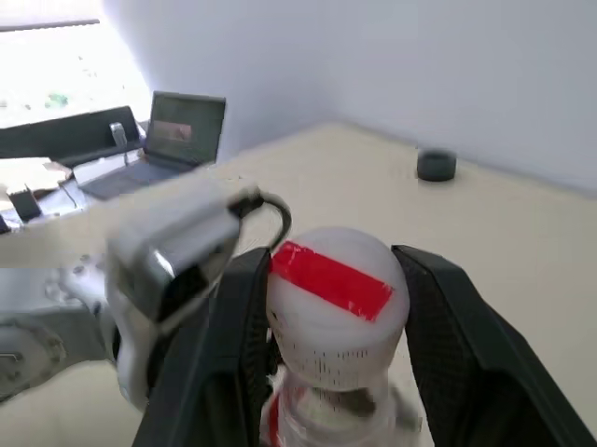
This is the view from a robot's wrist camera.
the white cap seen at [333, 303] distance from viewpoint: 3 in
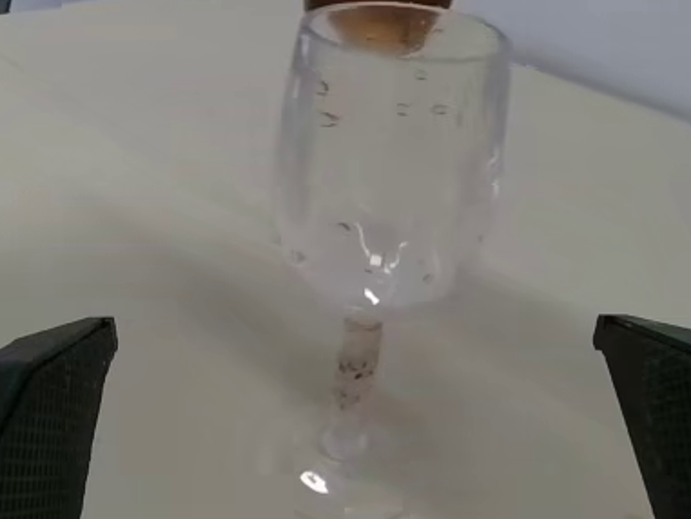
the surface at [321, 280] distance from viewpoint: 9 in
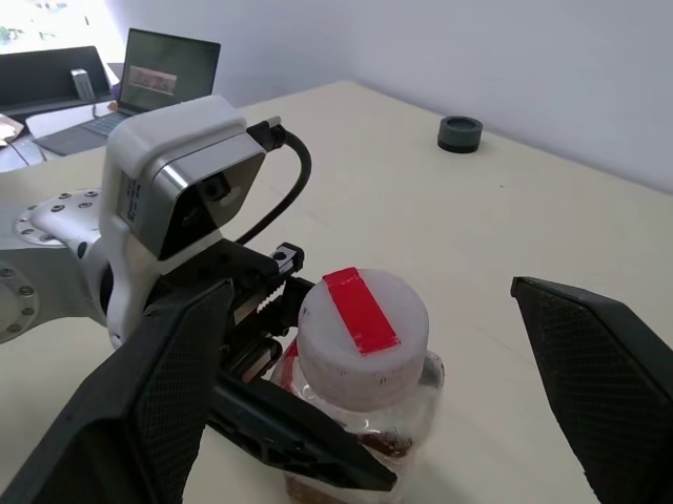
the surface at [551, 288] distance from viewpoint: 4 in
